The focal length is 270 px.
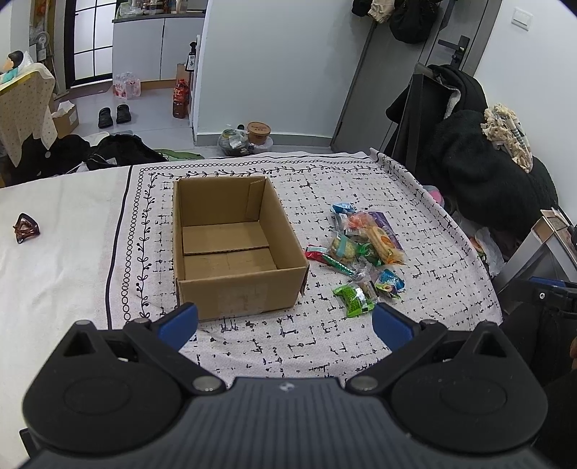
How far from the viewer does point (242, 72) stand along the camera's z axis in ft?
4.19

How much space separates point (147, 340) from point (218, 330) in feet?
0.95

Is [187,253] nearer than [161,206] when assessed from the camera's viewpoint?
Yes

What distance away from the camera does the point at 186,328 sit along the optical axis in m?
0.12

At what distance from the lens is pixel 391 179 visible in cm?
69.9

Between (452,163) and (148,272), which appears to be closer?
(148,272)

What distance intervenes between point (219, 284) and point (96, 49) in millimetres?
3272

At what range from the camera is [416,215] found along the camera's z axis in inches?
24.23

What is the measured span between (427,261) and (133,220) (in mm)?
600

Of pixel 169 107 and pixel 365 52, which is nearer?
pixel 365 52

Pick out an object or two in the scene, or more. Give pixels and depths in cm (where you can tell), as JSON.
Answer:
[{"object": "green packet", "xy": [352, 299], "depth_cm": 39.5}, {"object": "dark hair clip", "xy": [25, 227]}]

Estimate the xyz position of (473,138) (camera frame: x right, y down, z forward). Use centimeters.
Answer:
(50.7, -27.5, 55.6)

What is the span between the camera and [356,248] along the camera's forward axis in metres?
0.48

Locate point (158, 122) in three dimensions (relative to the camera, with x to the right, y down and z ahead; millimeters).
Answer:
(-899, -834, 1619)

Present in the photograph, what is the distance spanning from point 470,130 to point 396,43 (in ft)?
3.05

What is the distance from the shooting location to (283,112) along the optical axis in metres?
1.55

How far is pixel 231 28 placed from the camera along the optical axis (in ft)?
3.46

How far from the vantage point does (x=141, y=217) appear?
1.500 ft
